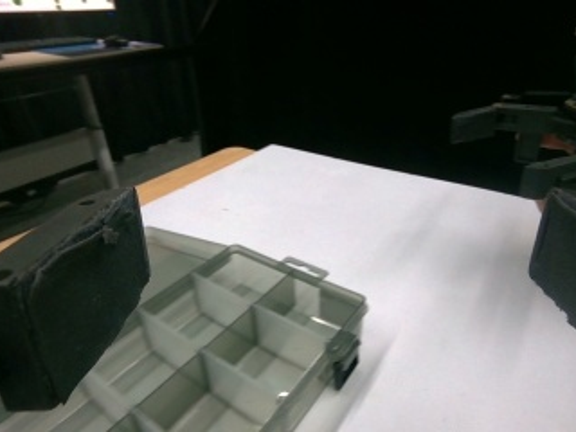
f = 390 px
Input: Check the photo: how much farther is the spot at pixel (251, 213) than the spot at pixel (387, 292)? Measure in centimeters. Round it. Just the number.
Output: 14
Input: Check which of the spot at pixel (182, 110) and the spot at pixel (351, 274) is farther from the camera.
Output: spot at pixel (182, 110)
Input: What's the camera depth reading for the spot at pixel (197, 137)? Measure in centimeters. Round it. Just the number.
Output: 277
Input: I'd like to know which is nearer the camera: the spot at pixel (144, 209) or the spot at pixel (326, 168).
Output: spot at pixel (144, 209)
